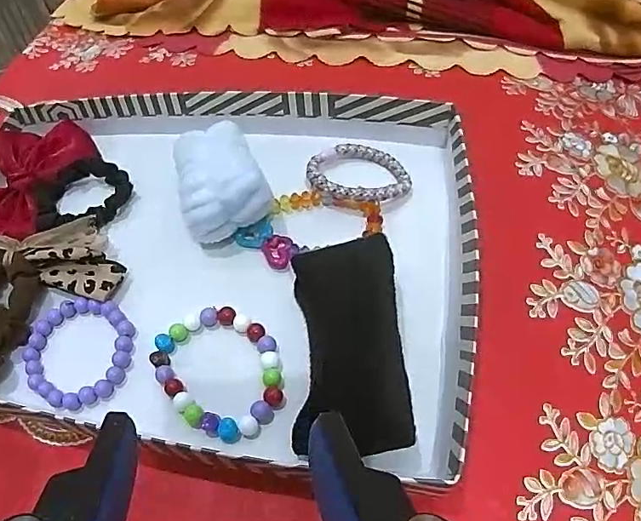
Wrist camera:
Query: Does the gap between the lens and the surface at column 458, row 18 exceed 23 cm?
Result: Yes
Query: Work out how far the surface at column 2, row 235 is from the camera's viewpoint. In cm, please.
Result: Approx. 30.0 cm
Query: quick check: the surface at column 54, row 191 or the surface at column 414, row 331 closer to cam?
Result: The surface at column 414, row 331
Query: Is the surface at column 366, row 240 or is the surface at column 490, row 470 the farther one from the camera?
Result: The surface at column 366, row 240
